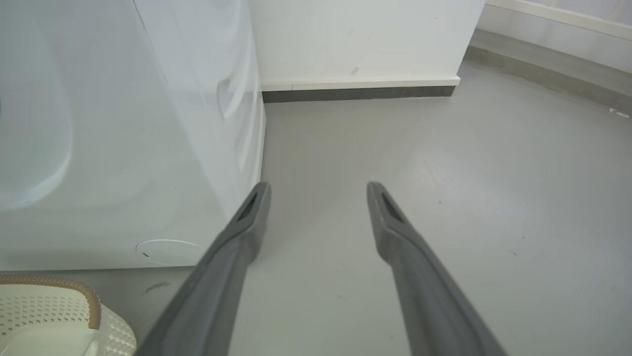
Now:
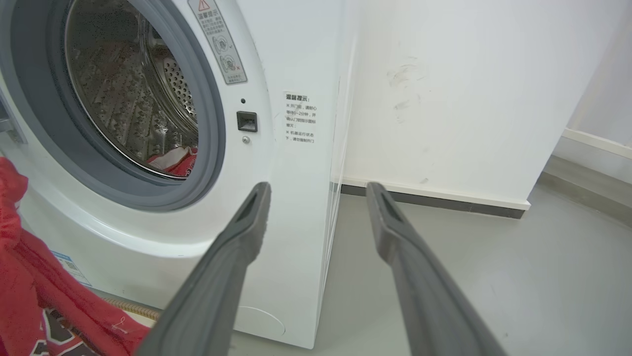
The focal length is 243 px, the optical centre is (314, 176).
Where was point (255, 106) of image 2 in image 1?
out of view
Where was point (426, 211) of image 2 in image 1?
[360, 105]
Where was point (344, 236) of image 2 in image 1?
[276, 147]
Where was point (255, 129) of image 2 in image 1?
out of view
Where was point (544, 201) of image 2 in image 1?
[473, 76]
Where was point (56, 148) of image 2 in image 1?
out of view
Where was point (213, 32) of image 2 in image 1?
out of view
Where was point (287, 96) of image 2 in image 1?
out of view
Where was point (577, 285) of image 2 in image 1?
[502, 147]
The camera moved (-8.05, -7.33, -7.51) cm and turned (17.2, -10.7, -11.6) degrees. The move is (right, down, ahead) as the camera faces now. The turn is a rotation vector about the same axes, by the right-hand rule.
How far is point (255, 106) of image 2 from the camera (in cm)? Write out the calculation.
Same point in image 1: out of view, so can't triangulate
Depth by eye ≈ 26.2 cm
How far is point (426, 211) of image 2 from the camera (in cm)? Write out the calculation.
Same point in image 1: (360, 105)
Lens distortion: small
With the camera's turn undone = (360, 105) rotated by (-17.2, 10.7, 11.6) degrees = (413, 193)
Disparity in y = 193 − 211 = -18 px
Pixels from centre = 193 − 176 = 17 px
Depth = (focal length × move down − pixels from centre × move ahead) ÷ disparity = (243 × (-7.33) − 17 × (-7.51)) ÷ (-18) = (-1781.19 − (-127.67)) ÷ (-18) = -1653.52 ÷ (-18) = 91.9 cm
